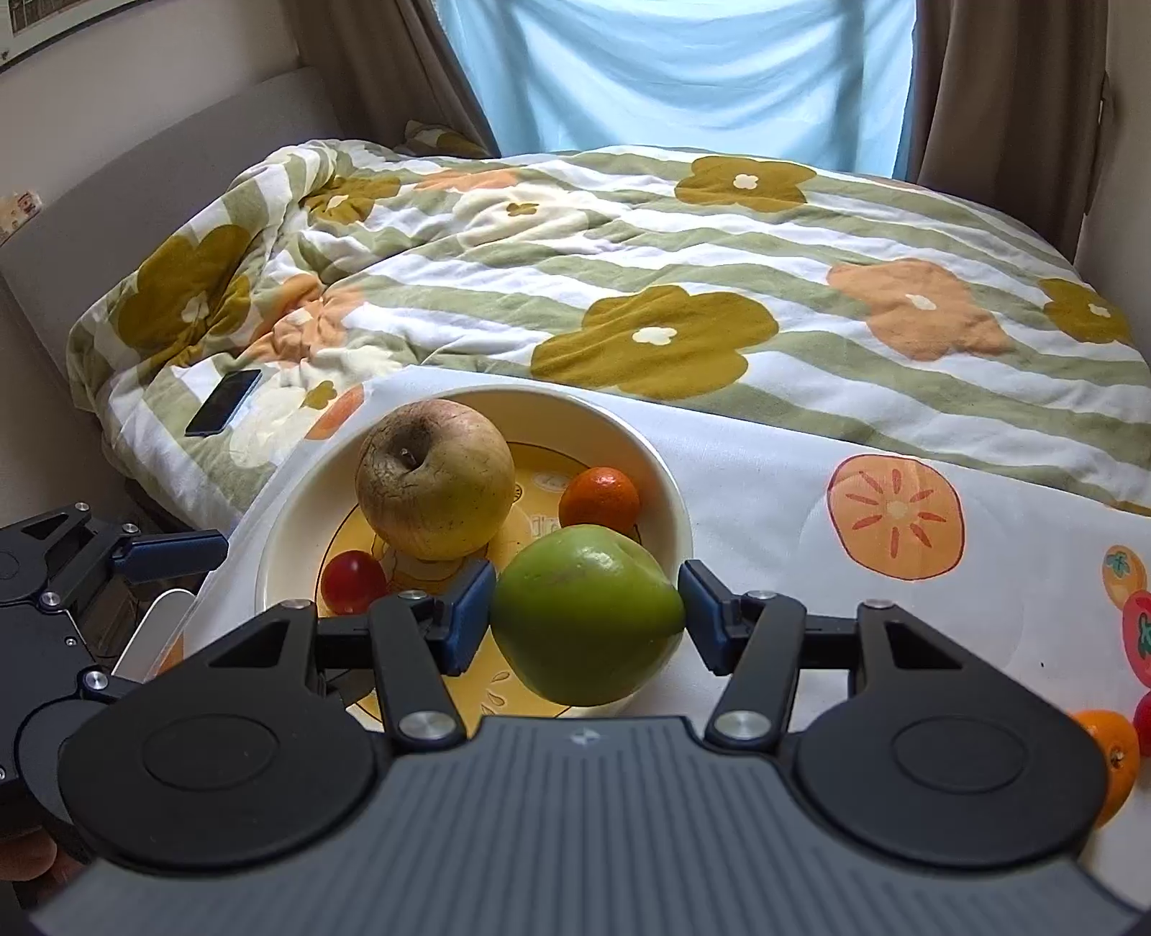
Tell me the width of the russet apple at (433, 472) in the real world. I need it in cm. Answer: 7.1
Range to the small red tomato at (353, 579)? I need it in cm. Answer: 21.8
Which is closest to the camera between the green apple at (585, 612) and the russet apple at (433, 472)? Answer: green apple
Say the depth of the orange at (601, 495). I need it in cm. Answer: 23.0
